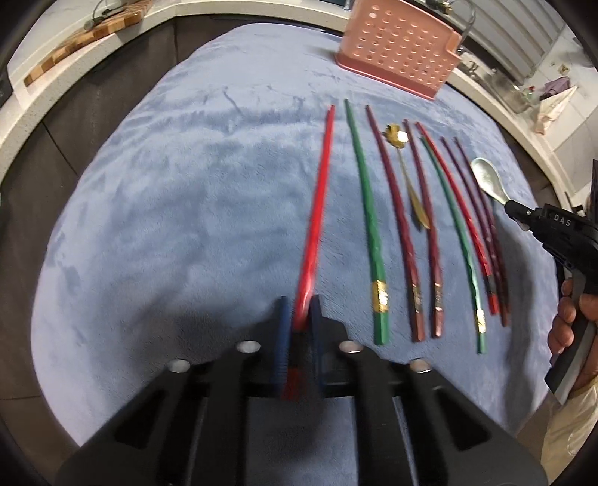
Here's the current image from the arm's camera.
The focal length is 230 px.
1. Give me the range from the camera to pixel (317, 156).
17.0 cm
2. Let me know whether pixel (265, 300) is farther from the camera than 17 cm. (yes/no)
no
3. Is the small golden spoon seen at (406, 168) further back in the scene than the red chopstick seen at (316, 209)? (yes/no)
yes
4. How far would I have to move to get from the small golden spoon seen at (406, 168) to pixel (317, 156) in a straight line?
9.0 cm
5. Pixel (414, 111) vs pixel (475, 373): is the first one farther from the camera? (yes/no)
yes
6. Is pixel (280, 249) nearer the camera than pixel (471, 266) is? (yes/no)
yes
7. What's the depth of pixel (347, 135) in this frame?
19.2 cm
